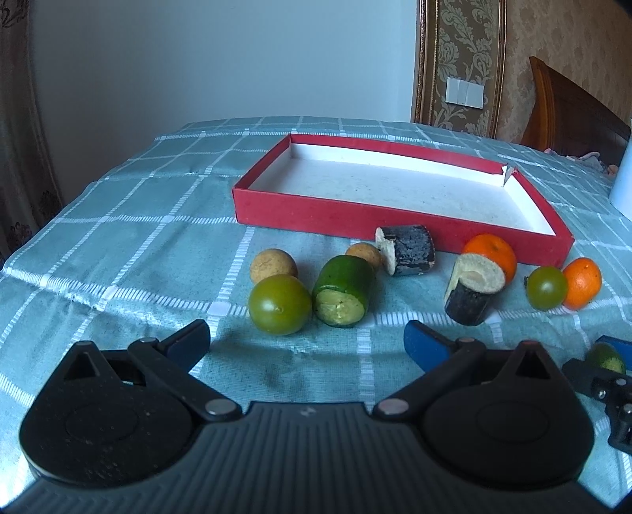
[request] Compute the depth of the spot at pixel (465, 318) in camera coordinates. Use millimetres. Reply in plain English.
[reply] 162 mm, roughly.
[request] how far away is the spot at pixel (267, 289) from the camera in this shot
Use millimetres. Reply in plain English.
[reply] Somewhere near 149 mm.
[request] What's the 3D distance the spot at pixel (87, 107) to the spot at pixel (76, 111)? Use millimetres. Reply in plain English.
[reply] That's roughly 50 mm.
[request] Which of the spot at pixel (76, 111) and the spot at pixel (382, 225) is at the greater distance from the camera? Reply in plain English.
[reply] The spot at pixel (76, 111) sits farther back.
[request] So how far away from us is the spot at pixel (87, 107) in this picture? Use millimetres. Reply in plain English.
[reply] It's roughly 653 mm from the lens.
